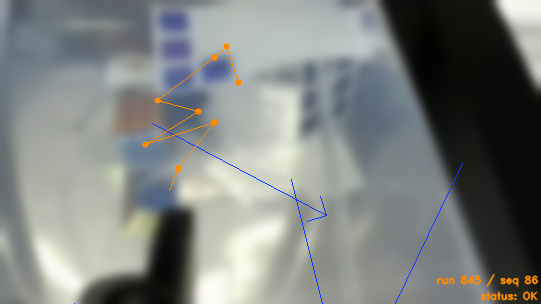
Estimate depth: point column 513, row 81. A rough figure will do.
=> 0.33m
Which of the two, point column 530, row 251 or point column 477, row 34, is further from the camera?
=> point column 477, row 34
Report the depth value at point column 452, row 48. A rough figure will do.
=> 0.35m
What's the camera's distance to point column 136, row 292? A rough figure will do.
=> 0.11m
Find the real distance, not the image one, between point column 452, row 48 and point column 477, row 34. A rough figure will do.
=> 0.02m
